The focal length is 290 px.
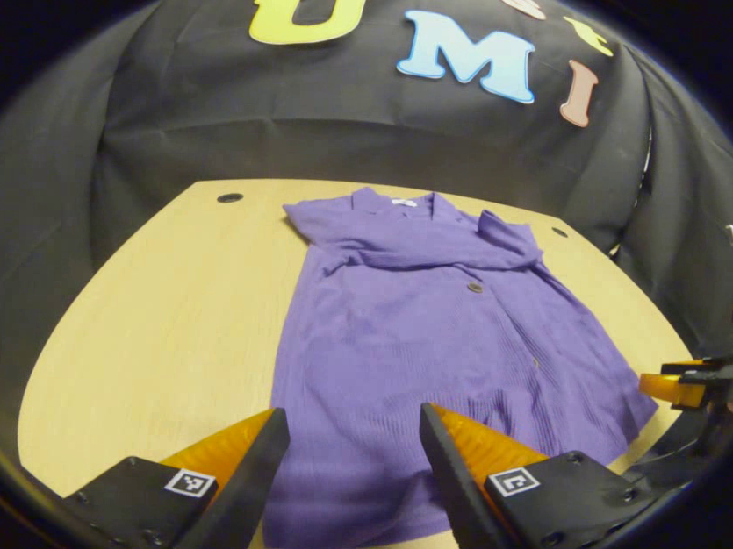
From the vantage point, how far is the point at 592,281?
0.47 meters

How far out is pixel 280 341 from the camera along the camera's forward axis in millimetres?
256

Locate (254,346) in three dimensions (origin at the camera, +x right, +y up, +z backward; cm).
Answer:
(-10.9, -7.9, -24.8)

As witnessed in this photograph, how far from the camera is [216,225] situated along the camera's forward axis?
0.44 m

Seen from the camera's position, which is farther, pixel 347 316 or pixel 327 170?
pixel 327 170

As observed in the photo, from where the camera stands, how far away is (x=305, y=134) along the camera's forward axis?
63.4 cm

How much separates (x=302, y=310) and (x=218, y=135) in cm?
67.4

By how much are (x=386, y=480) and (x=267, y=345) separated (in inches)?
6.97

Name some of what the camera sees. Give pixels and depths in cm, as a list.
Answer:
- wood table [162,323]: 24.9 cm
- purple garment [427,348]: 27.0 cm

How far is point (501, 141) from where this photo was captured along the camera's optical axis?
65.1 cm

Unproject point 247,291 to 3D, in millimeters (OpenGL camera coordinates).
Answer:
(-142, -22, -313)

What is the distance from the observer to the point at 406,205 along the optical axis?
600 millimetres

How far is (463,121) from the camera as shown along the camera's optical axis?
0.61 meters

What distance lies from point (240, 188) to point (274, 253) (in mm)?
352

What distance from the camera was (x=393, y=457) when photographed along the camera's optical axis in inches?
6.69

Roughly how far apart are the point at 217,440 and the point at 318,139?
2.419 ft

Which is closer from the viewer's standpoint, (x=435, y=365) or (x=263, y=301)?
(x=435, y=365)

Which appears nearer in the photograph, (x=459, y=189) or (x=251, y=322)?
(x=251, y=322)
